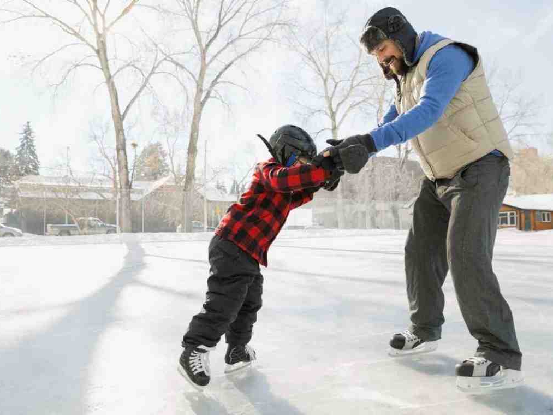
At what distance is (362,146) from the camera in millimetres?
1489

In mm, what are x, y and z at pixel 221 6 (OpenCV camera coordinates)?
(-2138, -7796, 17020)

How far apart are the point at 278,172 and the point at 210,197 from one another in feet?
100

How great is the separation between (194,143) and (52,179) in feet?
17.5

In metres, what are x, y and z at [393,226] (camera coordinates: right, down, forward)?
(6.26, 1.01, 23.41)

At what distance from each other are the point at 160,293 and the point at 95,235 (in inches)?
429

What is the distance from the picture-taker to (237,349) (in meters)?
1.76

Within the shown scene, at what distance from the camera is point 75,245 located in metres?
10.7

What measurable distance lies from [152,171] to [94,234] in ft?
113

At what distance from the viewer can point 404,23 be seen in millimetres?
1758

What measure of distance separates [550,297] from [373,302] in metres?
1.31

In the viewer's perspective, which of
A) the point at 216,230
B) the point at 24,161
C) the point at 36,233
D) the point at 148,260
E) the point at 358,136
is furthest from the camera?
the point at 24,161

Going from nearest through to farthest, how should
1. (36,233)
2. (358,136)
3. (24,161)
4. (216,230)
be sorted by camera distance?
(358,136) < (216,230) < (36,233) < (24,161)

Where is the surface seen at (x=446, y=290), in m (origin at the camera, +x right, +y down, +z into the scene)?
(1.36, 0.67, 3.51)

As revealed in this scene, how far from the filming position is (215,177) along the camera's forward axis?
3426 centimetres

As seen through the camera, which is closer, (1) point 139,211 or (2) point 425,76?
(2) point 425,76

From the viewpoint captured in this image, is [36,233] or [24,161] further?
[24,161]

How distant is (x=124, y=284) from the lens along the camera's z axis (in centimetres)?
394

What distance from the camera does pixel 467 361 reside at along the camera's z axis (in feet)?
5.07

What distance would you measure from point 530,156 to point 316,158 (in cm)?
3453

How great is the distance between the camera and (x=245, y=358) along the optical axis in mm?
1766

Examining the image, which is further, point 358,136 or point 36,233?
point 36,233

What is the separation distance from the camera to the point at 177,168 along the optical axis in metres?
33.8
